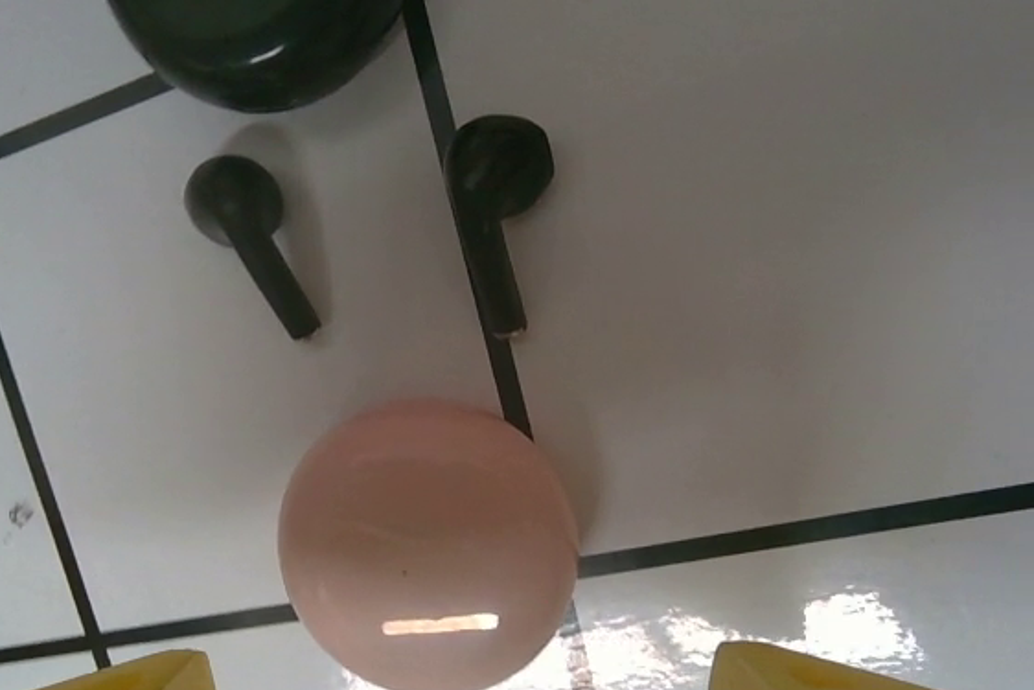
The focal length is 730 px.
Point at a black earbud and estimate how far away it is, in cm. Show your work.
Position in the image: (501, 168)
Endpoints: (498, 116), (498, 335)
Size in the image = 335 - 116 = 219 px
True size ≈ 3.3 cm
Distance = focal length · true size / size in the image = 730 · 3.3 / 219 = 11.0 cm
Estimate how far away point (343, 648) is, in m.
0.12
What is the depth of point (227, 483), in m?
0.14
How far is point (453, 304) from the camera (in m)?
0.12
